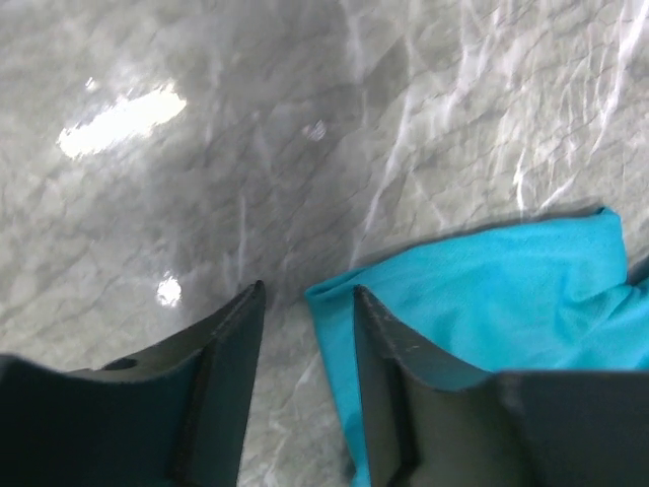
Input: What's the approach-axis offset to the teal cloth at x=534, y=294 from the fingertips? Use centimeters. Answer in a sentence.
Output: The forward distance from the fingertips along the tool axis to the teal cloth at x=534, y=294 is 1.6 centimeters.
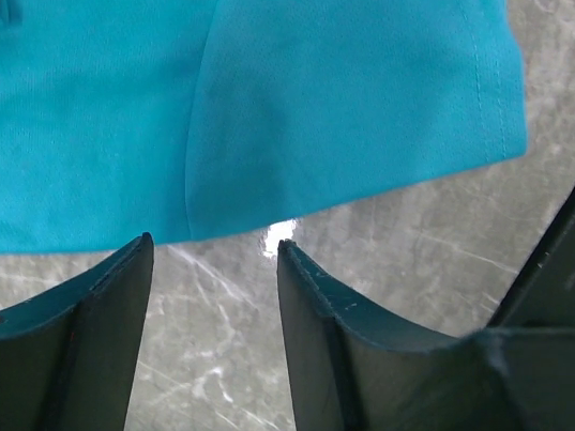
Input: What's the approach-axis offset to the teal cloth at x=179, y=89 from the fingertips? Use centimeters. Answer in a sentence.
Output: The forward distance from the fingertips along the tool axis to the teal cloth at x=179, y=89 is 5.8 centimeters.
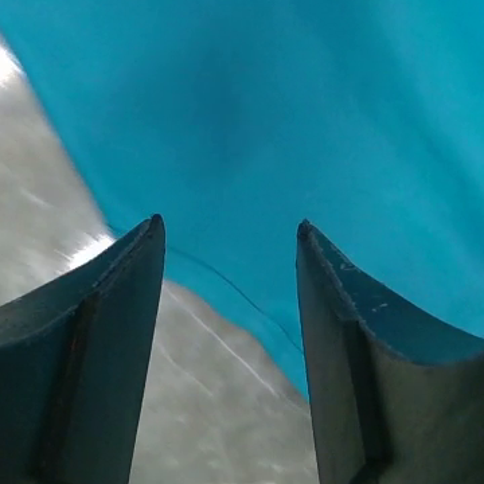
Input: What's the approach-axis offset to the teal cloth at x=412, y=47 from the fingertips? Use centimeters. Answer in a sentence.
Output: The forward distance from the fingertips along the tool axis to the teal cloth at x=412, y=47 is 10.0 centimeters.
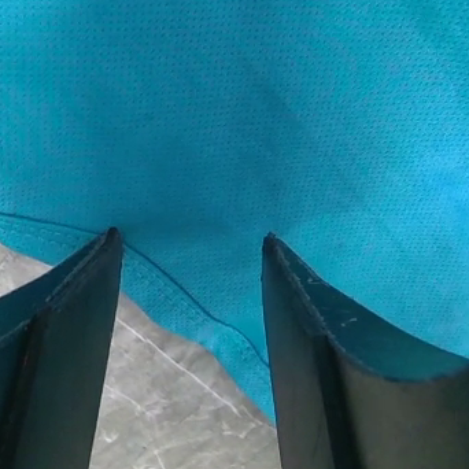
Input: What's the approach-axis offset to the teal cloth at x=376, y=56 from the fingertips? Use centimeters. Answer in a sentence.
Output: The forward distance from the fingertips along the tool axis to the teal cloth at x=376, y=56 is 2.9 centimeters.
